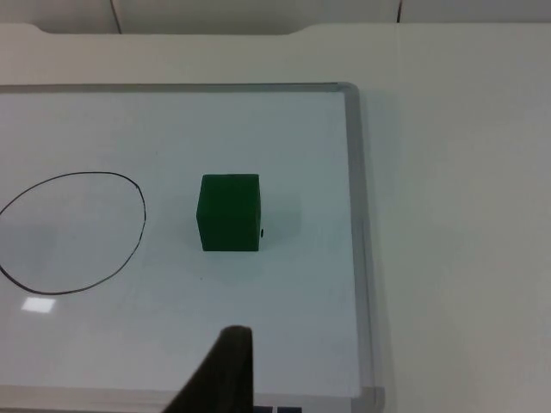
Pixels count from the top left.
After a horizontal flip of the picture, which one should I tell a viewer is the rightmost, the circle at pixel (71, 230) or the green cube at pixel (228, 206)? the circle
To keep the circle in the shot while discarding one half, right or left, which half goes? right
